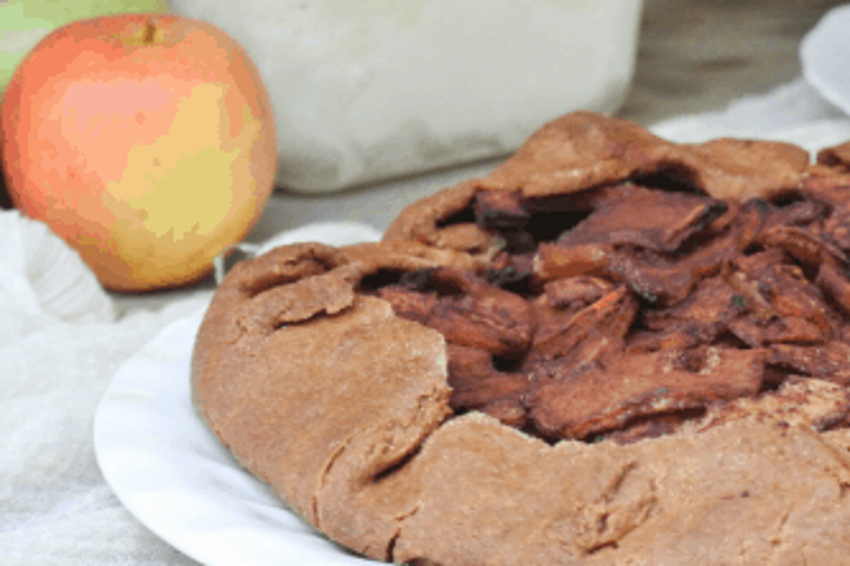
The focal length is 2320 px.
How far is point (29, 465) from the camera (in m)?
0.461
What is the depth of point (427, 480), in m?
0.397
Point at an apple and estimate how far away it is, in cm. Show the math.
Position in the image: (141, 146)
Opposite edges: (39, 44), (233, 243)
Apparent size = √((233 - 39)² + (243 - 44)²) = 278 px
Actual size ≈ 6.6 cm
Distance = focal length · actual size / apparent size = 2320 · 6.6 / 278 = 55.1 cm
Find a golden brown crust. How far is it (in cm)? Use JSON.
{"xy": [736, 360], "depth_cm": 43.5}
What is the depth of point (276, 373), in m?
0.432
